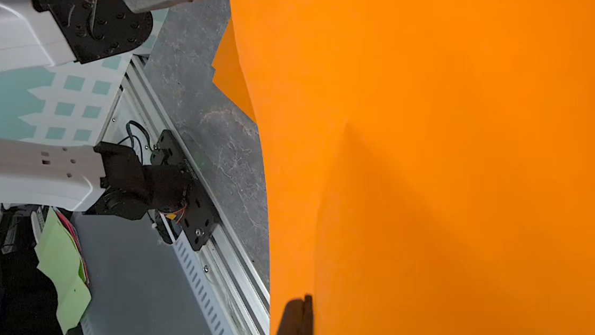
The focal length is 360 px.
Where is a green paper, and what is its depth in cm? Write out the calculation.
Location: (59, 261)
Edges: (45, 223), (80, 318)
Span in pixels = √((80 − 45)² + (318 − 223)²) = 101 px
True span ≈ 23.6 cm
Depth = focal length × true span / span in pixels = 360 × 23.6 / 101 = 84.1 cm
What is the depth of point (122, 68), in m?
0.739
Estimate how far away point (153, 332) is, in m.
0.598
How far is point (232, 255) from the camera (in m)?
0.493
